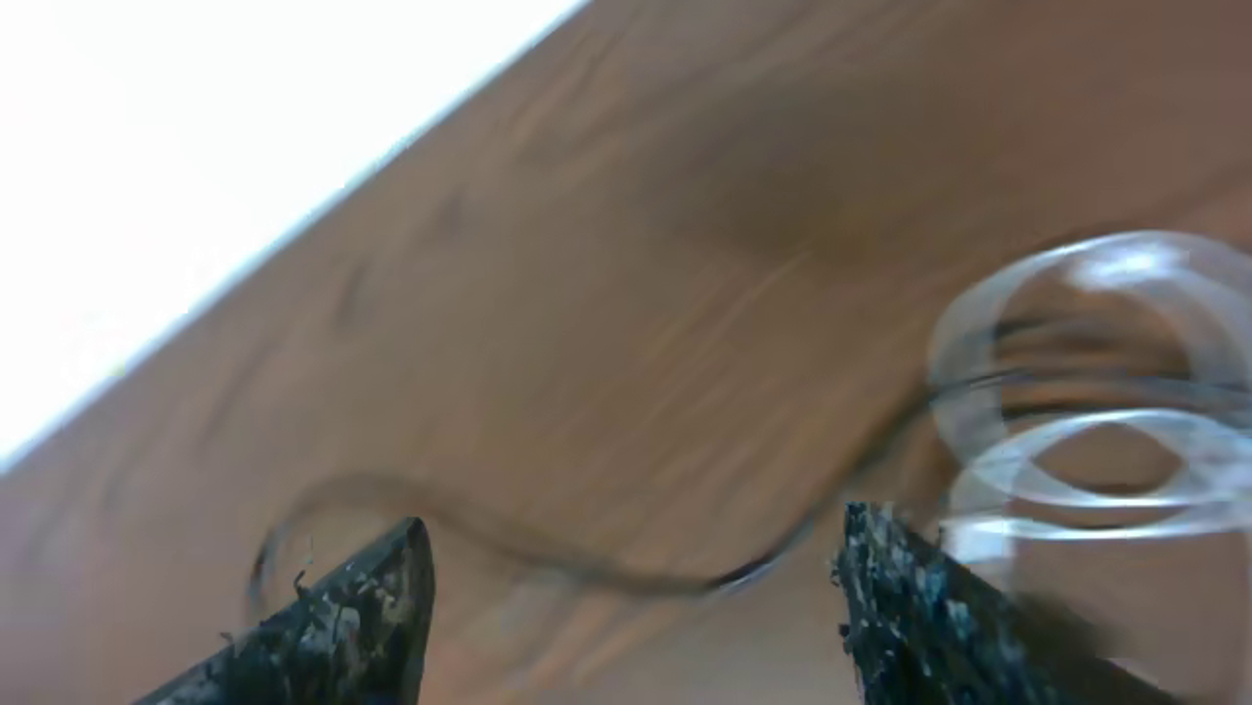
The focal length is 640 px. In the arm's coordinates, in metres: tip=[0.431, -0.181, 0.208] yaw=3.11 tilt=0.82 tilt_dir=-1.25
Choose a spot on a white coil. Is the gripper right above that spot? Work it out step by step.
White coil: at (1096, 392)
Spot straight below the gripper: (788, 573)
Error right in the picture ≈ 0.128 m
Error up in the picture ≈ 0.069 m
Picture right, in the arm's axes = (cos(yaw), sin(yaw)) = (cos(3.11), sin(3.11)) = (-1.000, 0.032)
Picture up, in the arm's axes = (-sin(yaw), cos(yaw)) = (-0.032, -1.000)
Move = error right × picture right + error up × picture up = 0.128 × (-1.000, 0.032) + 0.069 × (-0.032, -1.000) = (-0.130, -0.065) m
Target = tip + move = (0.431, -0.181) + (-0.130, -0.065) = (0.301, -0.246) m
Distance to move = √((-0.130)² + (-0.065)²) = 0.145 m
Lined up (within 0.02 m)? 0.145 ≥ 0.02, so no
